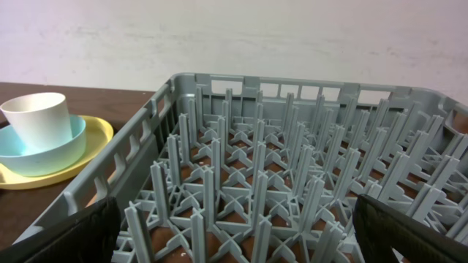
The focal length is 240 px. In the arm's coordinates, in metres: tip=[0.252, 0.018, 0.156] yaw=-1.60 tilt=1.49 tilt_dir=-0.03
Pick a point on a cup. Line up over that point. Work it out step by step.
Cup: pixel (34, 112)
Going straight down, the gripper lands: below the picture
Error right in the picture: about -0.258 m
Error up in the picture: about 0.212 m
Picture right, in the arm's axes = (cos(yaw), sin(yaw)) = (cos(-1.60), sin(-1.60)) = (-0.029, -1.000)
Picture up, in the arm's axes = (-sin(yaw), cos(yaw)) = (1.000, -0.029)
Move = error right * picture right + error up * picture up = -0.258 * (-0.029, -1.000) + 0.212 * (1.000, -0.029) = (0.219, 0.252) m
Goal = tip + move = (0.252, 0.018) + (0.219, 0.252) = (0.471, 0.270) m
Length of the move = sqrt(0.219^2 + 0.252^2) = 0.334 m
Lined up before the move (within 0.02 m)? 0.334 >= 0.02, so no
